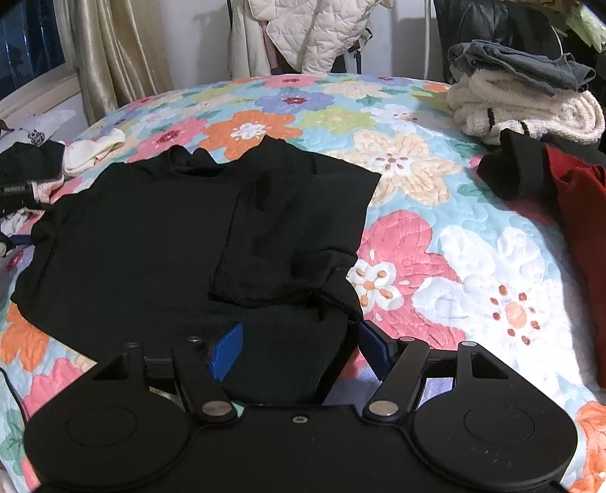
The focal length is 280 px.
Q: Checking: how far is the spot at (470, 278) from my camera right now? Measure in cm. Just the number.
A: 19.4
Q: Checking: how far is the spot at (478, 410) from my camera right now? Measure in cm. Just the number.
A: 4.9
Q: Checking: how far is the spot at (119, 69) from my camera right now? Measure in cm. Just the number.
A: 83.5
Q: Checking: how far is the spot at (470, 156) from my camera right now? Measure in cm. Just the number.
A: 30.8
